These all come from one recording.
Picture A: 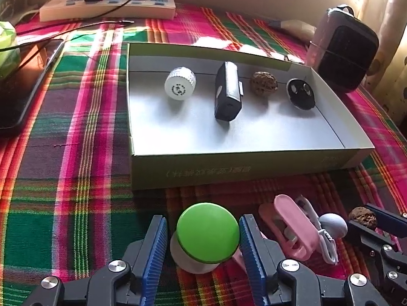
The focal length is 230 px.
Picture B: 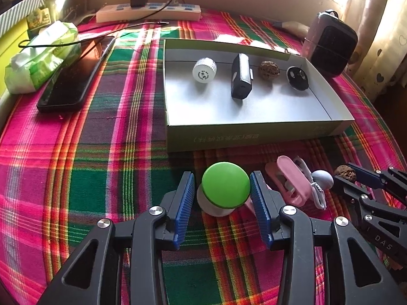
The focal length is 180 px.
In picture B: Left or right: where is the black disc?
right
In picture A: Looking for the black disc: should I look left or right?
right
